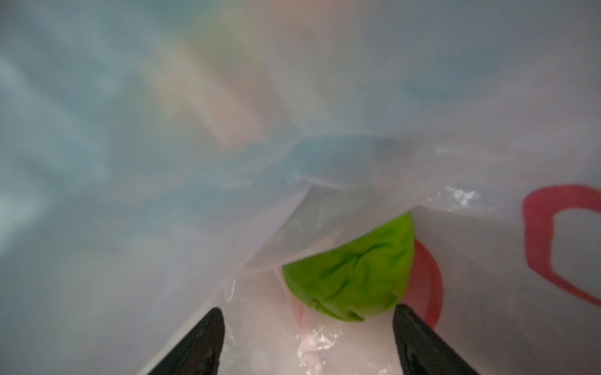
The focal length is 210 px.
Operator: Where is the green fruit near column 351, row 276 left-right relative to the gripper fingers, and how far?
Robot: Right 2.4 cm.
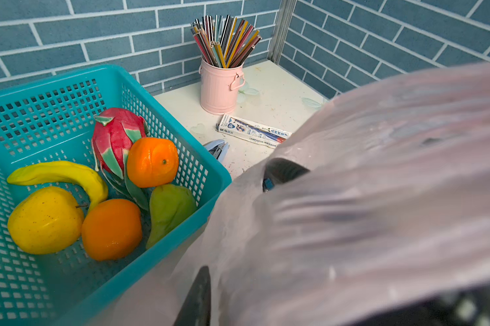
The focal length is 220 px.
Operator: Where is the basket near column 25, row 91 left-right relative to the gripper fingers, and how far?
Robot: Left 32.4 cm.
